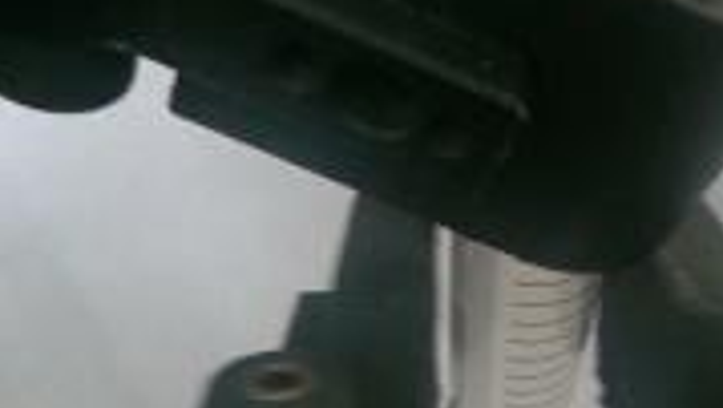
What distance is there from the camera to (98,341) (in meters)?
0.217

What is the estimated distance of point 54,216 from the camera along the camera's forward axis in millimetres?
247

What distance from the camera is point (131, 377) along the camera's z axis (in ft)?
0.686

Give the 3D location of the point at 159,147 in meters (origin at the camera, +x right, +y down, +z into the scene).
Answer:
(-0.057, -0.016, 0.262)

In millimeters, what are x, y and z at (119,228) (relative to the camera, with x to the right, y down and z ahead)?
(-64, 7, 242)

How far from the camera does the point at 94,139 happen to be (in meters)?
0.267

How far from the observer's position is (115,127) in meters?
0.269

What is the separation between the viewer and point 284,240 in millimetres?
233

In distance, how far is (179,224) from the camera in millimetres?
241

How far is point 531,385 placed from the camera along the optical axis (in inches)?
3.73

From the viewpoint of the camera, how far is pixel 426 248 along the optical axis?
8.9cm

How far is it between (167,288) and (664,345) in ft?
0.552

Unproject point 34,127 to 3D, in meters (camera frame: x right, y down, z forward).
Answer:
(-0.096, -0.022, 0.273)

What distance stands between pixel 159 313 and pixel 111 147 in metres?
0.064
